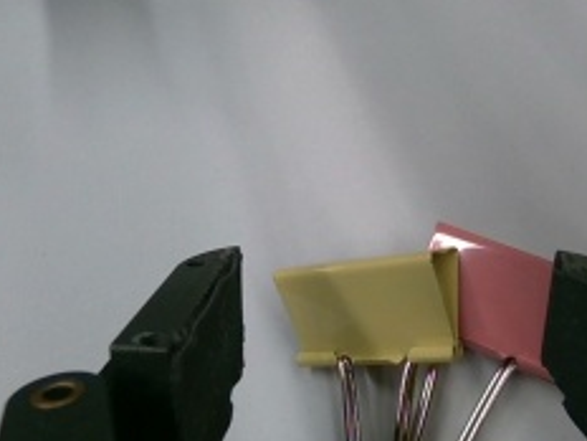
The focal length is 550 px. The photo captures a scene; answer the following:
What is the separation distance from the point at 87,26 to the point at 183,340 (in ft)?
0.640

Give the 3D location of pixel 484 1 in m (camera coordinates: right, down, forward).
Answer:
(0.070, -0.080, 0.199)

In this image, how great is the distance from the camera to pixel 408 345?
0.125m

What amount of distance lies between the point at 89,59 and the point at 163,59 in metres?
0.030

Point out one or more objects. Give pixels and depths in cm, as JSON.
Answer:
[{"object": "yellow binder clip", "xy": [370, 310], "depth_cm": 12.7}, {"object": "pink binder clip", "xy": [494, 297], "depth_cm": 12.9}]

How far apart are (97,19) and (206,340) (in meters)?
0.192

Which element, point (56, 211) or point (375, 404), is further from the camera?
point (56, 211)

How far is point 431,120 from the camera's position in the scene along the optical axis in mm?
178

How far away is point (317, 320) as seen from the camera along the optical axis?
133 millimetres

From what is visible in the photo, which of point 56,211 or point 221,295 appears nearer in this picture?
point 221,295

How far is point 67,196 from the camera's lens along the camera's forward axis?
189 mm

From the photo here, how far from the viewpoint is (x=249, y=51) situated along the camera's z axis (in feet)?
0.679

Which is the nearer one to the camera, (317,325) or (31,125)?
(317,325)

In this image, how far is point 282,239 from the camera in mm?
166

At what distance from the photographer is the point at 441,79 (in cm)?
18.5

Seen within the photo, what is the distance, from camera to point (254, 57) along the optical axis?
206 mm

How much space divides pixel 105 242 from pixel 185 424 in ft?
0.388

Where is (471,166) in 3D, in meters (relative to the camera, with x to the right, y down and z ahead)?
(0.055, -0.017, 0.167)
